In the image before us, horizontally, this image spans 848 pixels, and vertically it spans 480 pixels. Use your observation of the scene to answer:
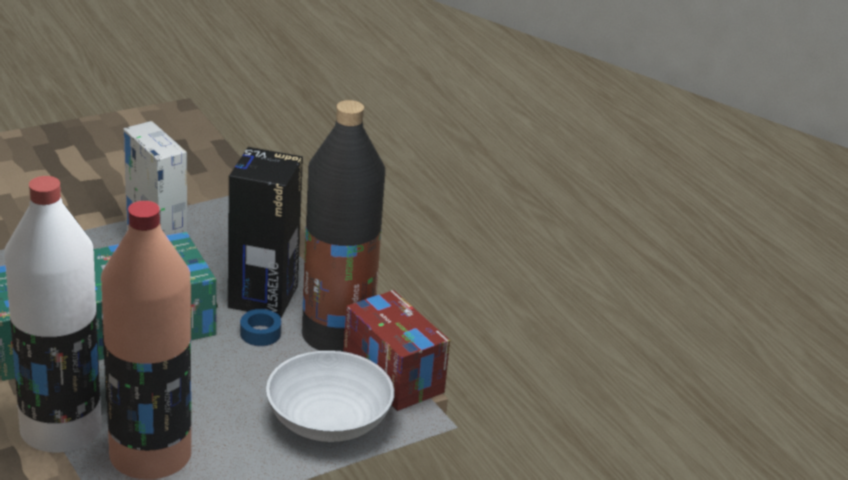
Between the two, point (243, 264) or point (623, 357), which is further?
point (623, 357)

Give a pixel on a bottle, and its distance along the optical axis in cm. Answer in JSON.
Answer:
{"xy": [341, 228], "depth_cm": 175.8}

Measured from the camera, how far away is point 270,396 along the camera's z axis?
67.74 inches

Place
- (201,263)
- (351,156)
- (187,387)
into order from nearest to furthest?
1. (187,387)
2. (351,156)
3. (201,263)

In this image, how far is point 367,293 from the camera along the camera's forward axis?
1.824 m

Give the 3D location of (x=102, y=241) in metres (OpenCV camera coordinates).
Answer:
(-0.417, 0.002, 2.020)

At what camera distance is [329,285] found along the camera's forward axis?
1.803 meters

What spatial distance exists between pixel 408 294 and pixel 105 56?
141.0cm

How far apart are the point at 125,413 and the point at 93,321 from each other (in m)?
0.103

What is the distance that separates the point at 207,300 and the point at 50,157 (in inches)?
18.95

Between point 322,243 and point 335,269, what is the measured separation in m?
0.035

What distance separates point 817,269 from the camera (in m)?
3.815

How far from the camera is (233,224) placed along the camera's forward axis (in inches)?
72.76

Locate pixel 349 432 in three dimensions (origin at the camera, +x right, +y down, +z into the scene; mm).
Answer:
(-80, 208, 1680)

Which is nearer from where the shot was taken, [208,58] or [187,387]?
[187,387]

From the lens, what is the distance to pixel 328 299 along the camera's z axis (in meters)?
1.814

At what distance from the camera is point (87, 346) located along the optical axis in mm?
1624

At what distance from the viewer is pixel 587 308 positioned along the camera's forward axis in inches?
141.79
